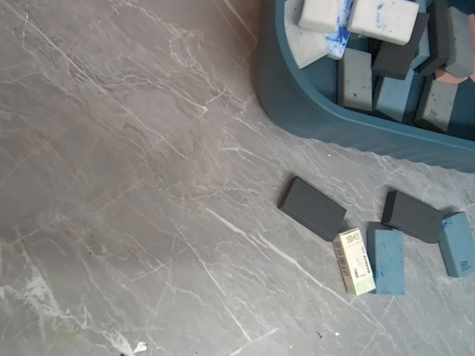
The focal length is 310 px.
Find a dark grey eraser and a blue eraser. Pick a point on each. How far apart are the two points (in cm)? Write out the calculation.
Dark grey eraser: pixel (306, 204), depth ~ 21.7 cm
Blue eraser: pixel (457, 241), depth ~ 24.2 cm
Difference in the image plane ~ 12.8 cm
Depth difference = 24.2 - 21.7 = 2.5 cm
Total distance = sqrt(difference in the image plane**2 + depth difference**2) = sqrt(12.8**2 + 2.5**2) = 13.0 cm
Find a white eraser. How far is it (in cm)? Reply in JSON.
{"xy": [318, 18], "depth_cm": 21.0}
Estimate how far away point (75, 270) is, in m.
0.19
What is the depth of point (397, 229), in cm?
23.8
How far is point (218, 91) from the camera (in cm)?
22.3
